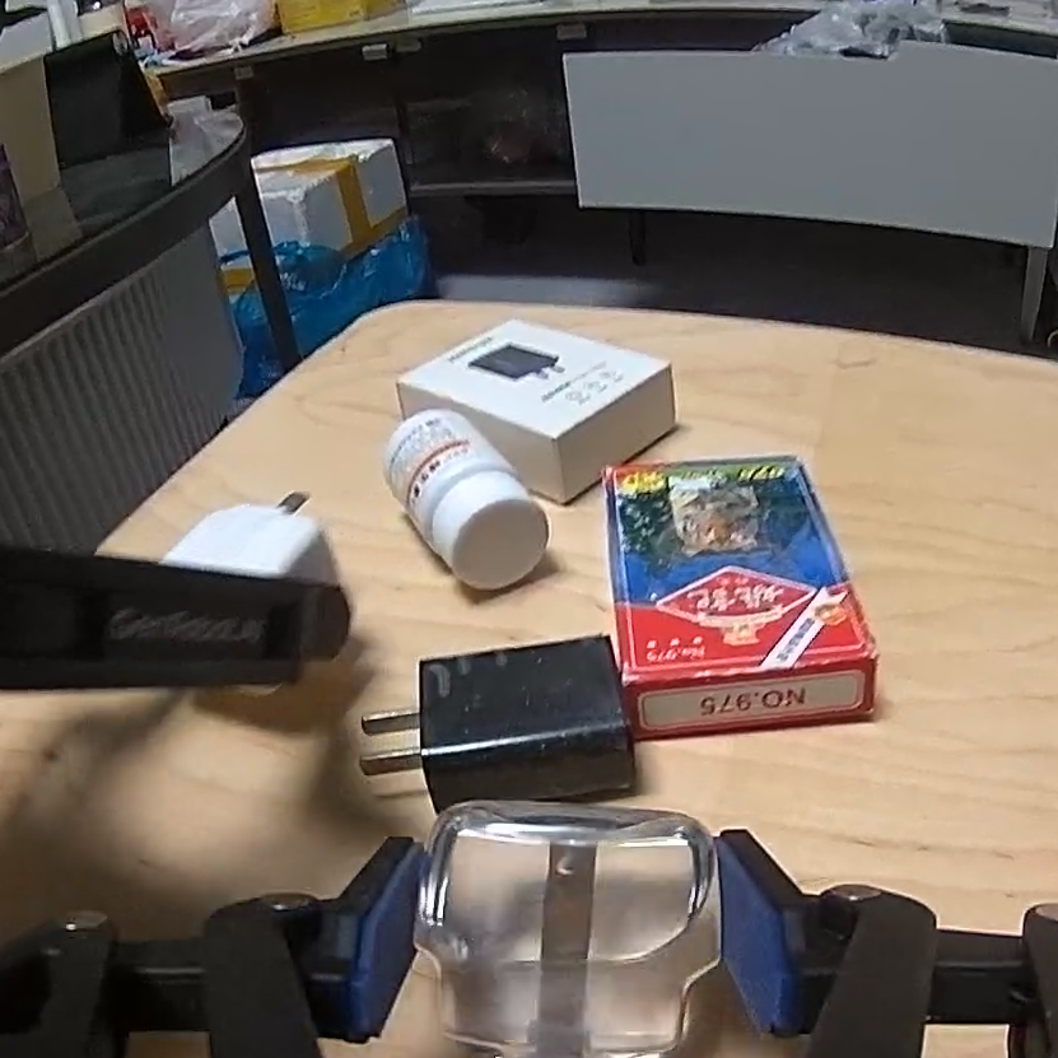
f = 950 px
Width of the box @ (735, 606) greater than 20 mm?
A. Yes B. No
A.
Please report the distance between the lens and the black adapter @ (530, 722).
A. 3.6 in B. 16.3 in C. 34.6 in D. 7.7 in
D.
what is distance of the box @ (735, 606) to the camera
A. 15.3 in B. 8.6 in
B.
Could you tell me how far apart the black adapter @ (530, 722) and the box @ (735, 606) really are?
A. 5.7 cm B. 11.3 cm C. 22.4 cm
A.
